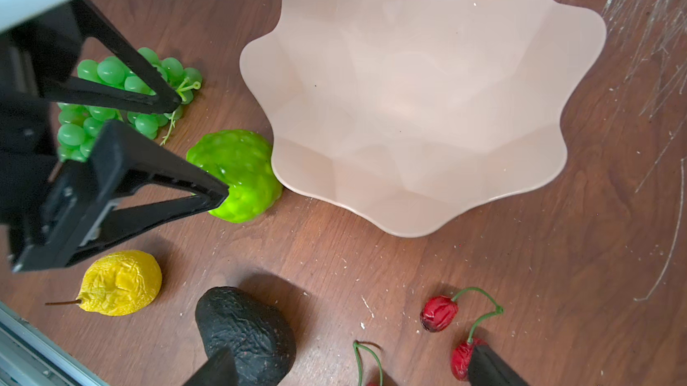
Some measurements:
If a line-scan sensor read this frame column by column starting from the left edge, which would it capture first, the dark avocado at 243,325 or the green stem at 457,296?
A. the dark avocado
B. the green stem
-> A
Would a block dropped immediately to the image-right of the green stem at 457,296 crowd the space between the green stem at 457,296 and the dark avocado at 243,325?
A. no
B. yes
-> A
